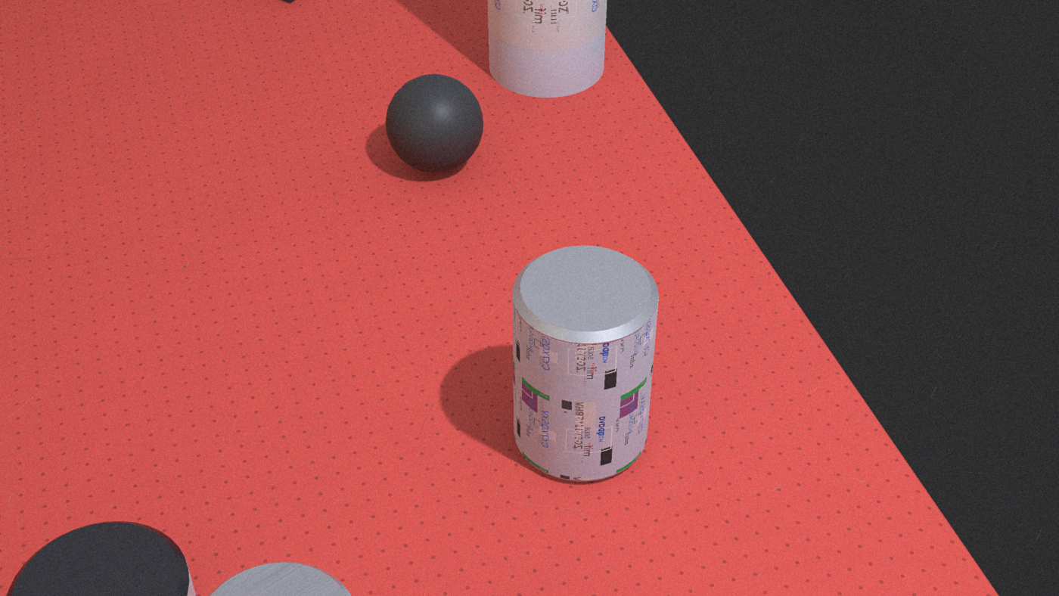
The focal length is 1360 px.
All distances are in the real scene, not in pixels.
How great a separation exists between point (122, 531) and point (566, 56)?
49.2cm

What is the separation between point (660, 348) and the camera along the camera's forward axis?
81.2cm

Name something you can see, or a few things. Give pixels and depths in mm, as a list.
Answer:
- ball (434, 123): 896 mm

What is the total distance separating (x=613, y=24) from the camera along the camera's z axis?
292.7 centimetres

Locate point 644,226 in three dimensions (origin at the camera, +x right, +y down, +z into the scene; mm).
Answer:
(76, -47, 899)

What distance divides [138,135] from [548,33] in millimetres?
303

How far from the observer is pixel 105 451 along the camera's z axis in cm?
75.0

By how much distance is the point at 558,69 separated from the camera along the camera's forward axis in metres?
0.998

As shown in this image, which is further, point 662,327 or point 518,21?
point 518,21

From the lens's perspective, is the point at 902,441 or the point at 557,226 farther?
the point at 902,441

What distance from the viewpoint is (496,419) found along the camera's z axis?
2.522 feet

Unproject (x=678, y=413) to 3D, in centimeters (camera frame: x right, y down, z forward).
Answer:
(8.5, 6.5, 77.2)

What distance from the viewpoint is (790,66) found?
280.3cm

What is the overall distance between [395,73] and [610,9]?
6.598 feet

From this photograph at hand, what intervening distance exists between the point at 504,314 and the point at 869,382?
1.401 m

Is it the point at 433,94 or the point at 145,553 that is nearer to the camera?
the point at 145,553

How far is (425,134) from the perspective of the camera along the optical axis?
89.8 cm

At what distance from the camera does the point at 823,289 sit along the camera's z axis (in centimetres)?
228.3
